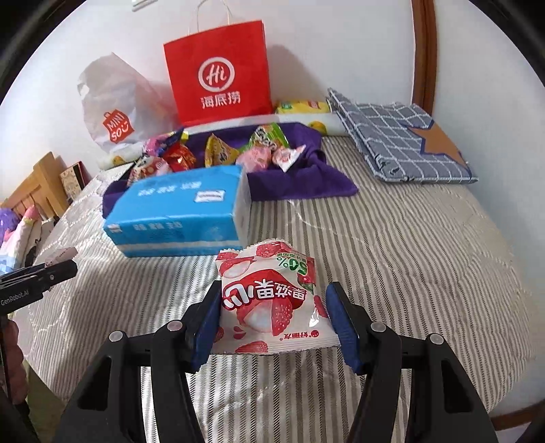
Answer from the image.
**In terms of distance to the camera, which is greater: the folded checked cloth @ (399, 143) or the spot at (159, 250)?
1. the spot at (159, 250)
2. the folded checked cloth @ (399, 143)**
2

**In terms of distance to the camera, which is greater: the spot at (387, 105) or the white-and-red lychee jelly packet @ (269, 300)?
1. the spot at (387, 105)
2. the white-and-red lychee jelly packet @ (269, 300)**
1

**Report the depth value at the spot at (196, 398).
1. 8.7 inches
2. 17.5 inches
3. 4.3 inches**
3

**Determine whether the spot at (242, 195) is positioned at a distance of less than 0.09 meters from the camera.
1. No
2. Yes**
1

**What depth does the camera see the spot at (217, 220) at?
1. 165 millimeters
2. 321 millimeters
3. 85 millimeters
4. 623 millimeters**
1

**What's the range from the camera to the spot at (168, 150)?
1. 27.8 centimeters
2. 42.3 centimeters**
1

